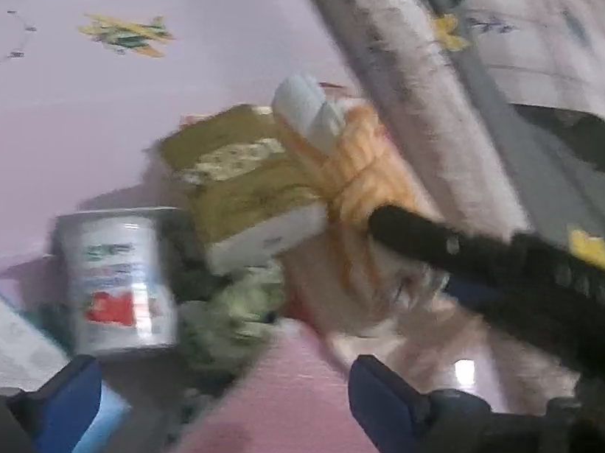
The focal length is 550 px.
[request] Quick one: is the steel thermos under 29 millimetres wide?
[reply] Not in this picture
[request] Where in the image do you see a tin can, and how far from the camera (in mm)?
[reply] [119, 284], 231 millimetres
